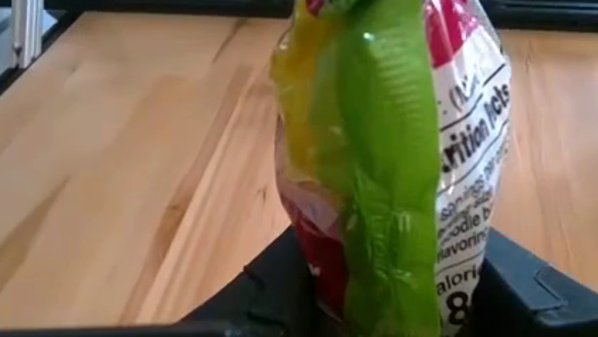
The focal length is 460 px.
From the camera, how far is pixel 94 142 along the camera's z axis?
393mm

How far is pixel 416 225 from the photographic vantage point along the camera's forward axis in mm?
64

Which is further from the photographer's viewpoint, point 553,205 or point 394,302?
point 553,205

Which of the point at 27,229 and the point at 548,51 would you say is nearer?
the point at 27,229

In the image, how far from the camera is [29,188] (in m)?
0.367

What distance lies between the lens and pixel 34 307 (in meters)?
0.297

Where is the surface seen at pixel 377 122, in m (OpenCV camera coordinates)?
(0.011, -0.006, 0.061)

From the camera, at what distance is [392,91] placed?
0.060 m

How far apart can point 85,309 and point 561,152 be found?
0.341 meters

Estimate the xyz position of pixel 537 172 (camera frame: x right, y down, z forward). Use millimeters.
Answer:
(173, 3, 320)

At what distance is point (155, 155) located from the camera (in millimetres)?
376

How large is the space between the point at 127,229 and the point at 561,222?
0.294 metres

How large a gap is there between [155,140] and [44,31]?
0.247 m

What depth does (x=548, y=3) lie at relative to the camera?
0.439 meters

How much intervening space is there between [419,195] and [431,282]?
14mm

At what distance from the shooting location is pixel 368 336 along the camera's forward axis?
7.3 cm

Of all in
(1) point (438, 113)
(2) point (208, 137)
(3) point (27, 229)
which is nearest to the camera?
(1) point (438, 113)

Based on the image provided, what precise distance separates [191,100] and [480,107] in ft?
1.237

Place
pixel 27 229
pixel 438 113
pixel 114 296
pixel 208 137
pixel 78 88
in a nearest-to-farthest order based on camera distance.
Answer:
pixel 438 113 → pixel 114 296 → pixel 27 229 → pixel 208 137 → pixel 78 88

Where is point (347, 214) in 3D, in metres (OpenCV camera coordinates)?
(0.007, 0.007, 0.068)

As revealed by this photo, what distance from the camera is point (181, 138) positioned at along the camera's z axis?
0.386 meters

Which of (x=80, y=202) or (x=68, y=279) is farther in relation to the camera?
(x=80, y=202)

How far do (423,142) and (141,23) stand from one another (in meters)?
0.520
